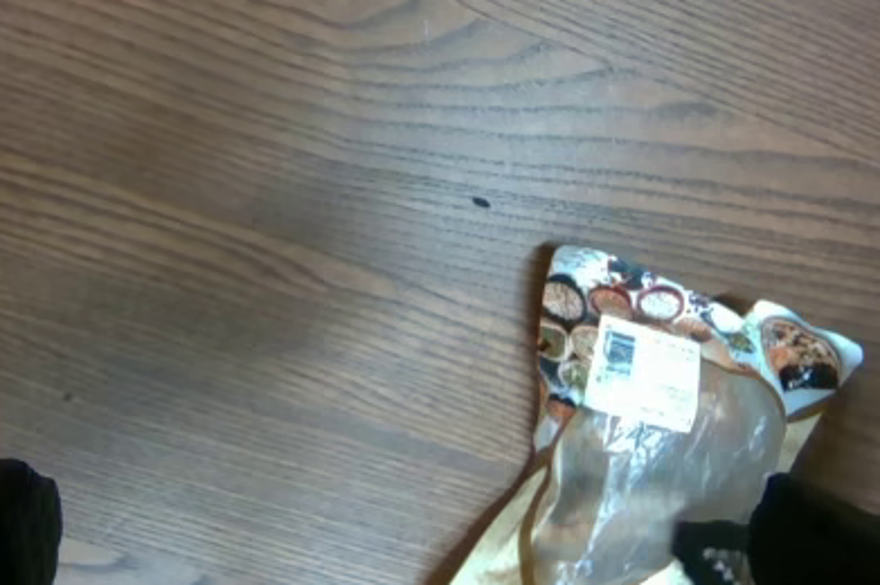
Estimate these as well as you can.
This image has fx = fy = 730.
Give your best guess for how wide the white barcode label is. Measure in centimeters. I'd say 5.6 centimetres.
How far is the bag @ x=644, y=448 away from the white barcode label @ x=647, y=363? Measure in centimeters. Around 4.1 centimetres.
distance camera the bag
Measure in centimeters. 34.7 centimetres from the camera.
